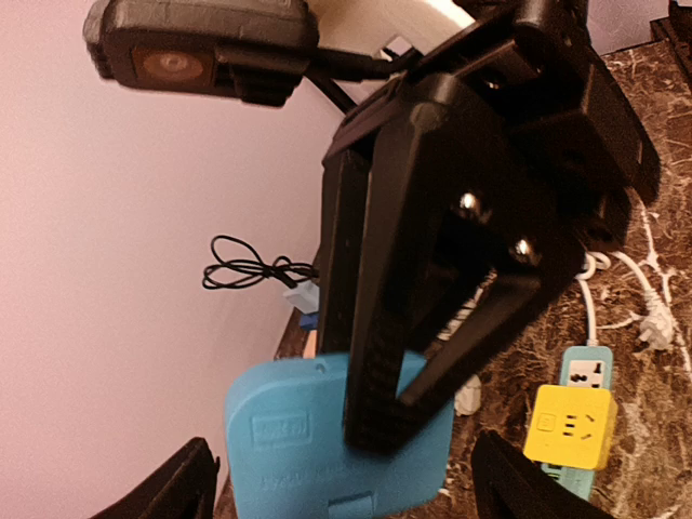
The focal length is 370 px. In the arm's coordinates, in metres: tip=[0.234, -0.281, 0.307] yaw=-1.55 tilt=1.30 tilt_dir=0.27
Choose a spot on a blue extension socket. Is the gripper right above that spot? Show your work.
Blue extension socket: pixel (294, 467)
Spot straight below the gripper: (346, 457)
Error right in the picture ~ -0.003 m
Error up in the picture ~ -0.005 m
Picture right, in the arm's axes = (cos(yaw), sin(yaw)) = (cos(-1.55), sin(-1.55)) = (0.021, -1.000)
Picture up, in the arm's axes = (-sin(yaw), cos(yaw)) = (1.000, 0.021)
Move = error right * picture right + error up * picture up = -0.003 * (0.021, -1.000) + (-0.005) * (1.000, 0.021) = (-0.005, 0.003) m
Target = tip + move = (0.234, -0.281) + (-0.005, 0.003) = (0.229, -0.278) m
Length of the move = sqrt((-0.005)**2 + 0.003**2) = 0.006 m
Lined up (within 0.02 m)? 0.006 < 0.02, so yes
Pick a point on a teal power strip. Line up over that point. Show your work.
Teal power strip: pixel (587, 364)
Spot straight below the gripper: (346, 457)
Error right in the picture ~ 0.057 m
Error up in the picture ~ 0.099 m
Picture right, in the arm's axes = (cos(yaw), sin(yaw)) = (cos(-1.55), sin(-1.55)) = (0.021, -1.000)
Picture up, in the arm's axes = (-sin(yaw), cos(yaw)) = (1.000, 0.021)
Move = error right * picture right + error up * picture up = 0.057 * (0.021, -1.000) + 0.099 * (1.000, 0.021) = (0.100, -0.055) m
Target = tip + move = (0.234, -0.281) + (0.100, -0.055) = (0.334, -0.336) m
Length of the move = sqrt(0.100**2 + (-0.055)**2) = 0.114 m
Lined up before the move (within 0.02 m)? 0.114 >= 0.02, so no
